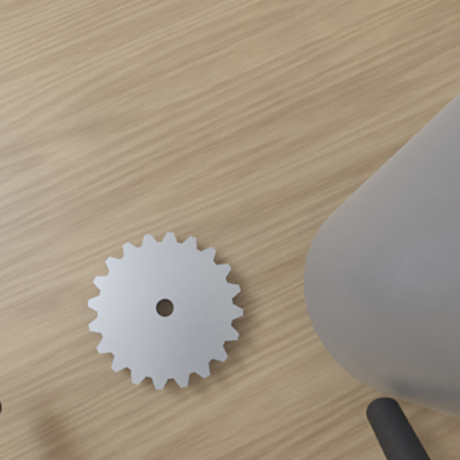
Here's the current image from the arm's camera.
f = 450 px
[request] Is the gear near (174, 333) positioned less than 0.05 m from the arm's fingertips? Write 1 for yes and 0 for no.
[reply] 1
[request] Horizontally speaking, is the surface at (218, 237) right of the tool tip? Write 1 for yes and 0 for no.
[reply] 1
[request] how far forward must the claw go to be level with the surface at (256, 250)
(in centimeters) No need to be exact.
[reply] 4 cm from the fingertips.
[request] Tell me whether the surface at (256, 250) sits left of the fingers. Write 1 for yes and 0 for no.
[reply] 0
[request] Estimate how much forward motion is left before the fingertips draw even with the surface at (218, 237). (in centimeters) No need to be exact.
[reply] The surface at (218, 237): 4 cm.
